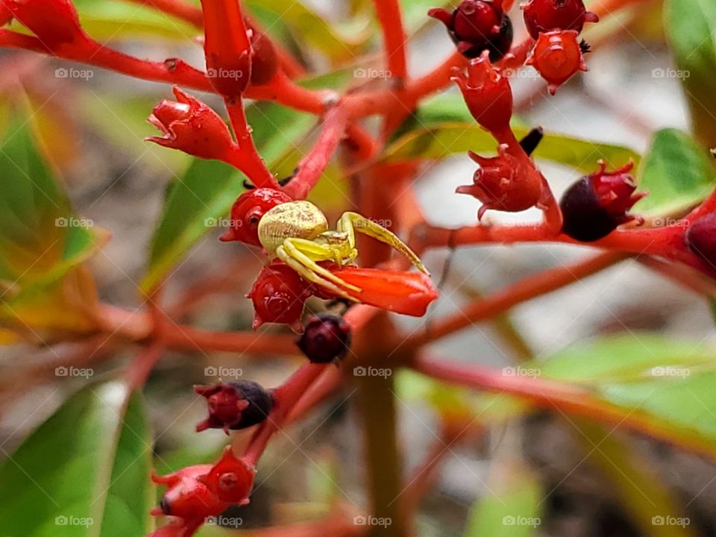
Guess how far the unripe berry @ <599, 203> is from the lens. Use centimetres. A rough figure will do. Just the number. 9
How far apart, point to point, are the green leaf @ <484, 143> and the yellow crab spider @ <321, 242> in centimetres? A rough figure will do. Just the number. 3
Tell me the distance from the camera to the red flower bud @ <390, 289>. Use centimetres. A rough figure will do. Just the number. 8
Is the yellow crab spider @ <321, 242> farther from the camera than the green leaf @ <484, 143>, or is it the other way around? green leaf
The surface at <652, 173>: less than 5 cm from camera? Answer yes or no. No.
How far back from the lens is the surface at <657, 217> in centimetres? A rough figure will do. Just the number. 11
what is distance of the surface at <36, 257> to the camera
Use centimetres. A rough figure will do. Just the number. 13
